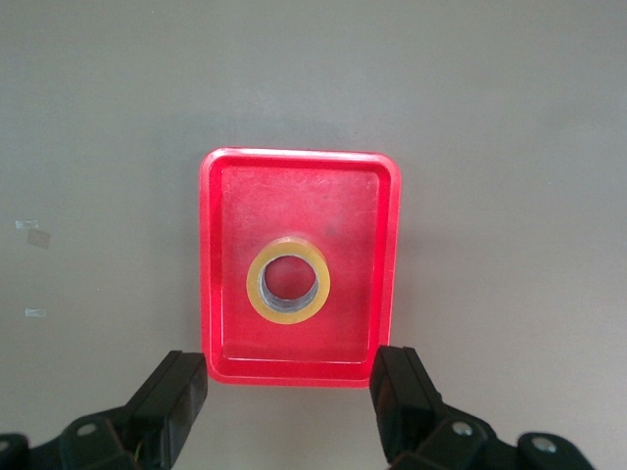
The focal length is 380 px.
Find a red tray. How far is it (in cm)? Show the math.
Position in the image: (292, 206)
Endpoints: (293, 384), (301, 151)
Apparent span = √((301 - 293)² + (384 - 151)²) = 233 px
Actual span ≈ 32.8 cm
Depth = focal length · actual span / apparent span = 380 · 32.8 / 233 = 53.5 cm
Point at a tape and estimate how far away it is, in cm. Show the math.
Position in the image: (275, 308)
Endpoints: (288, 237), (288, 323)
Apparent span = 323 - 237 = 86 px
Actual span ≈ 11.6 cm
Depth = focal length · actual span / apparent span = 380 · 11.6 / 86 = 51.3 cm
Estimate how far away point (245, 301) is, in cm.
55.3
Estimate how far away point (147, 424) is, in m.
0.140
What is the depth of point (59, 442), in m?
0.117
